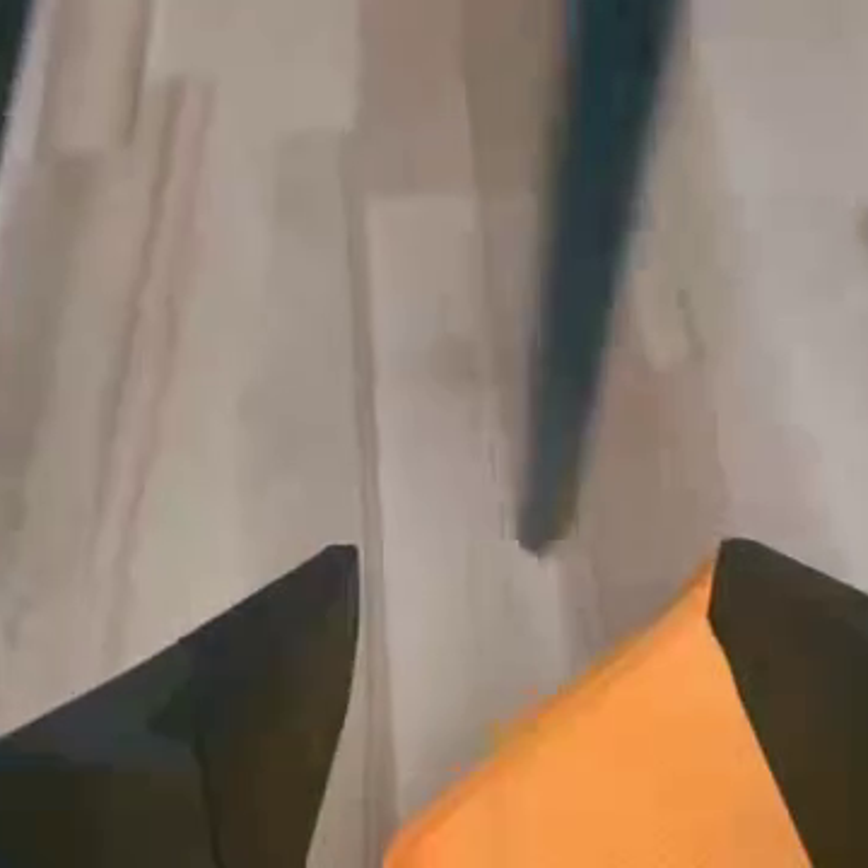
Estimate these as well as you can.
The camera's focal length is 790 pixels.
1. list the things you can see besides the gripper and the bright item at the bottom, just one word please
bar, surface
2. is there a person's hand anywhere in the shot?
no, no hand in view
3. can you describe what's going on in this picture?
a dark two-fingered gripper is pointing at a pale, wood-look surface with plank patterns. a bright orange item with a flat face sits at the bottom right, partly behind one of the fingers. a long, dark bluish bar comes in from the top and narrows to a blunt end.
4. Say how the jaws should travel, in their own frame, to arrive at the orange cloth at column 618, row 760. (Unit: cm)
right by 2.5 centimetres, down by 7.9 centimetres and forward by 4.9 centimetres
